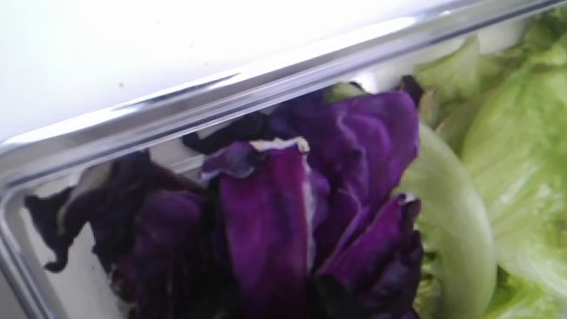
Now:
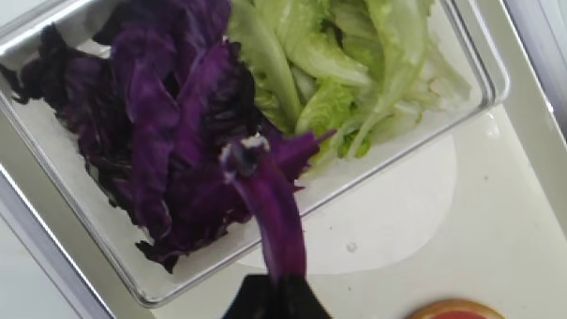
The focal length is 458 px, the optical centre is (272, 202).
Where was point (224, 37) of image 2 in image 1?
[396, 194]
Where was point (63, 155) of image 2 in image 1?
[89, 298]
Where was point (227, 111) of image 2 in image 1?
[377, 308]
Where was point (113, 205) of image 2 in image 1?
out of view
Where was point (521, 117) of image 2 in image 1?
out of view
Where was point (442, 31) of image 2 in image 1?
out of view
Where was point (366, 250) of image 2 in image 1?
out of view
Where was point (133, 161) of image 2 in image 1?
out of view
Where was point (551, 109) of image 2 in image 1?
out of view
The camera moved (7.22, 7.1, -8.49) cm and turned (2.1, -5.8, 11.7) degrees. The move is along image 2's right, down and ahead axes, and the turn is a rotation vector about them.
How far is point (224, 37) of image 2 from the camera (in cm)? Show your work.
Match in image 1: (396, 194)
Lens distortion: small
Corrected for the turn = (396, 194) rotated by (-2.1, 5.8, -11.7) degrees = (444, 180)
Parallax in x = 444 - 224 = 220 px
Pixels from centre = 444 - 272 = 172 px
Depth = (focal length * move right - pixels from centre * move ahead) / parallax = (458 * 7.22 - 172 * (-8.49)) / 220 = (3306.76 - (-1460.28)) / 220 = 4767.04 / 220 = 21.7 cm
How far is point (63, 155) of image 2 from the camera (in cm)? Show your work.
Match in image 1: (89, 298)
Lens distortion: small
Corrected for the turn = (89, 298) rotated by (-2.1, 5.8, -11.7) degrees = (163, 342)
Parallax in y = 342 - 155 = 187 px
Pixels from centre = 342 - 202 = 140 px
Depth = (focal length * move down - pixels from centre * move ahead) / parallax = (458 * 7.1 - 140 * (-8.49)) / 187 = (3251.8 - (-1188.6)) / 187 = 4440.4 / 187 = 23.7 cm
